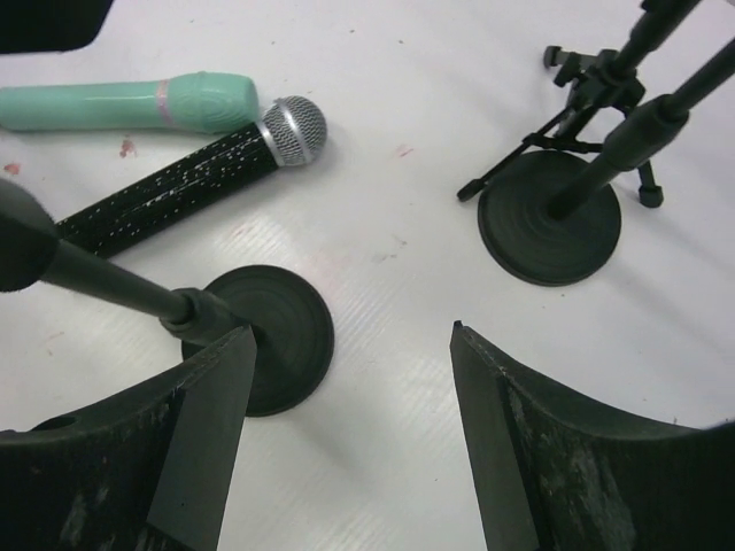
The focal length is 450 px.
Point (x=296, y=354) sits 318 mm from the camera.
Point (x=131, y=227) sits 318 mm from the camera.
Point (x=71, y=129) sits 357 mm from the camera.
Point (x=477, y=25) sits 398 mm from the camera.
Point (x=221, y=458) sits 114 mm from the camera.
